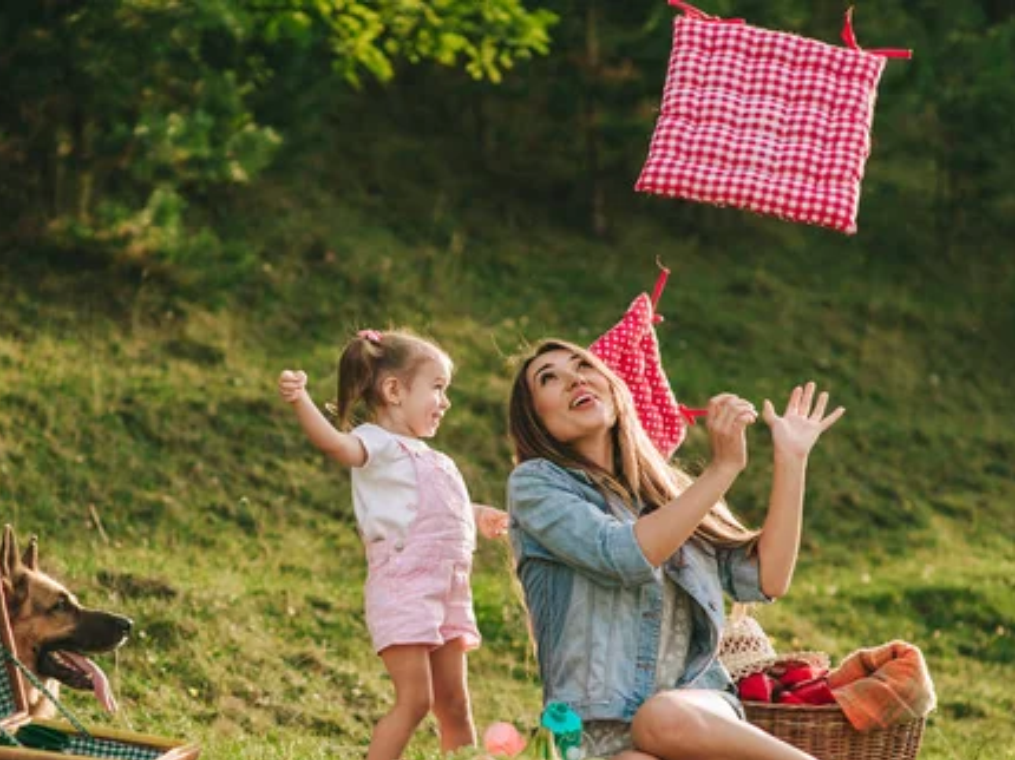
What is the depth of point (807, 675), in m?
6.56
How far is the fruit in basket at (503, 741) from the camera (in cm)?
602.9
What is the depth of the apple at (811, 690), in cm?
637.9
